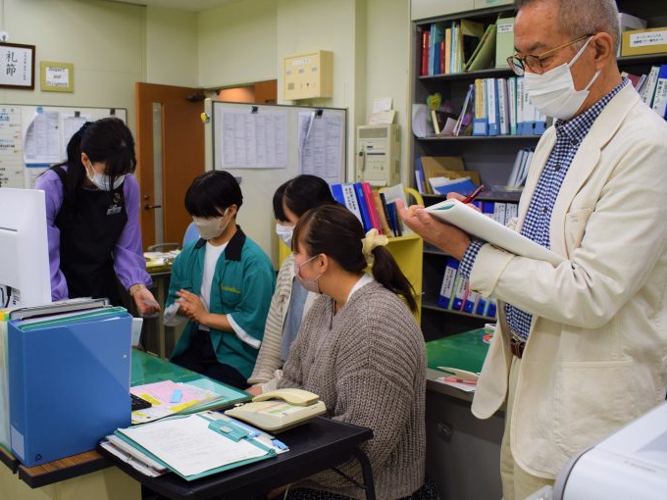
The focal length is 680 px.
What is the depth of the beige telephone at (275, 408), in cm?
157.4
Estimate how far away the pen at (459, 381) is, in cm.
208.6
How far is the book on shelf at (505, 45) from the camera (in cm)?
389.5
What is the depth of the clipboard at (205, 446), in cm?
144.0
